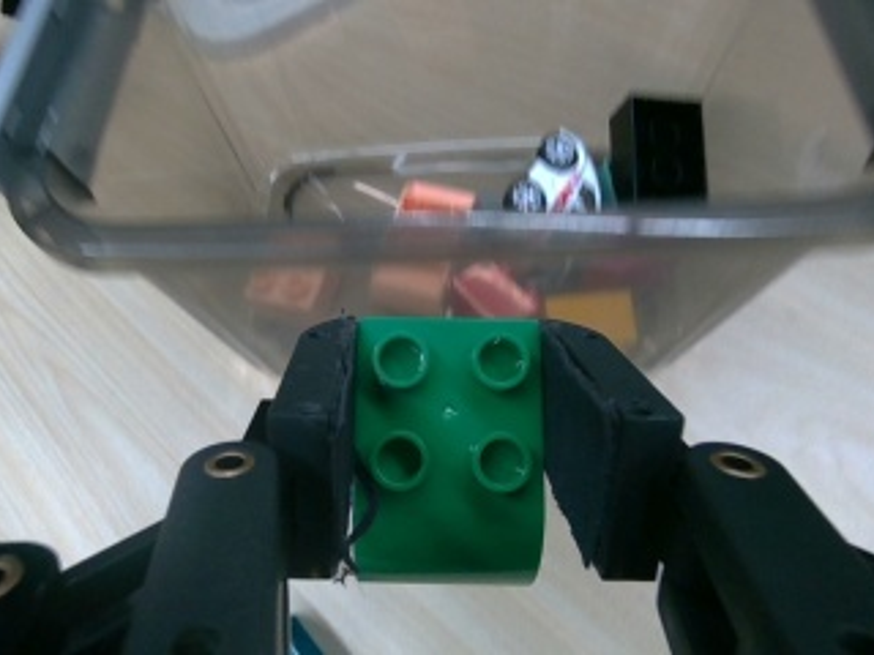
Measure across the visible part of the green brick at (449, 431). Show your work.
Actual size ≈ 4.3 cm
Endpoints: (449, 320), (449, 579)
Size in pixels = 579 - 320 = 259 px
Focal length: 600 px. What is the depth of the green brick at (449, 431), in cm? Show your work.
Depth = focal length · actual size / size in pixels = 600 · 4.3 / 259 = 10.0 cm
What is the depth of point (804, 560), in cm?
5.6
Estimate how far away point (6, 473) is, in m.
0.254
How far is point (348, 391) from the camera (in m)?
0.085
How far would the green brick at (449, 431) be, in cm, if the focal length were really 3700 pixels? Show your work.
Depth = focal length · actual size / size in pixels = 3700 · 4.3 / 259 = 61.4 cm
